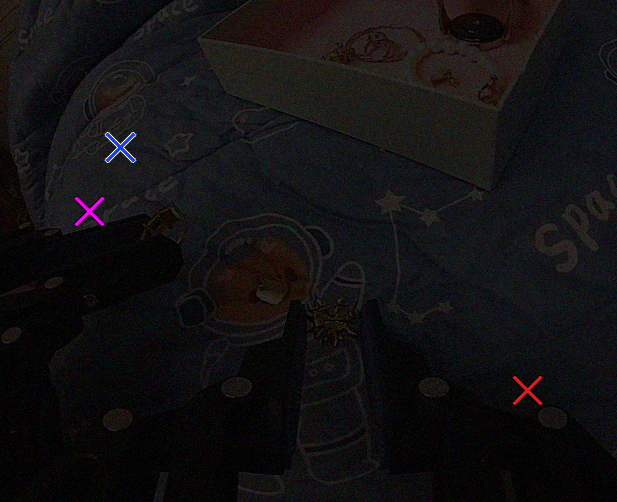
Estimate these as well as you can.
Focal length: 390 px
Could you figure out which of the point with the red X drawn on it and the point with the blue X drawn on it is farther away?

point with the blue X drawn on it

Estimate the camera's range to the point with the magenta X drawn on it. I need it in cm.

23.5

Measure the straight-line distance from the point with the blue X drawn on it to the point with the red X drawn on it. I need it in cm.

28.6

